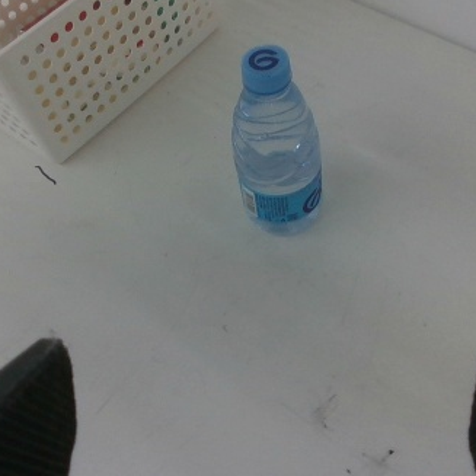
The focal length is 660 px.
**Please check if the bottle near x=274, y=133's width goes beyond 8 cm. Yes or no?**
No.

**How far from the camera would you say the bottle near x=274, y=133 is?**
44.2 cm or so.

